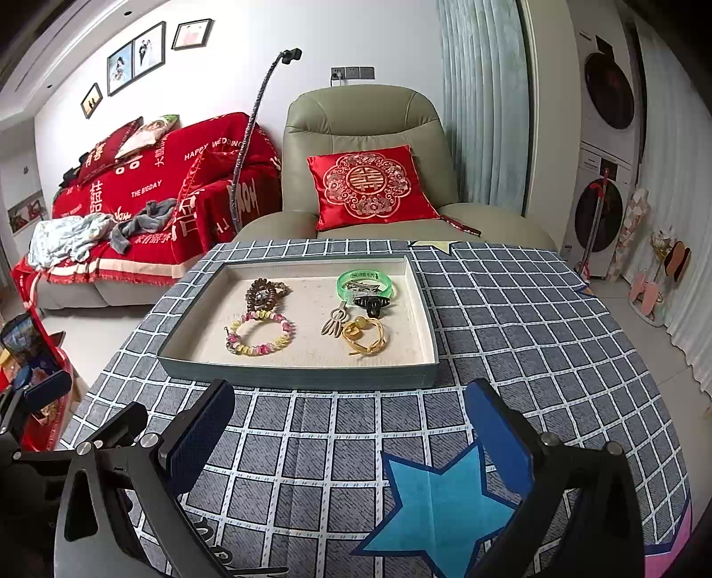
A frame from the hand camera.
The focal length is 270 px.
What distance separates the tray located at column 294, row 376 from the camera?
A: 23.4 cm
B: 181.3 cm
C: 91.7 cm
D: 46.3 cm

A

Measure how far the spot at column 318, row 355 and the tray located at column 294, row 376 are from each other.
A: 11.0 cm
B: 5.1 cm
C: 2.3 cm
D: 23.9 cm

B

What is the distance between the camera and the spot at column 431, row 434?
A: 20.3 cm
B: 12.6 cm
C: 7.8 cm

A

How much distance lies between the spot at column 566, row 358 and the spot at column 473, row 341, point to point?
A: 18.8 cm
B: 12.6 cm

B

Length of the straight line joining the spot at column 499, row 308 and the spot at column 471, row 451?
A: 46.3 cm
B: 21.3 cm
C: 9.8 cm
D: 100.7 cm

B

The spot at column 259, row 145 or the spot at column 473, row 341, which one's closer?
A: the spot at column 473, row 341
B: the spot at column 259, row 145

A

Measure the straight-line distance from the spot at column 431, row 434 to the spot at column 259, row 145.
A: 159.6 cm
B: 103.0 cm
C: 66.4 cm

A

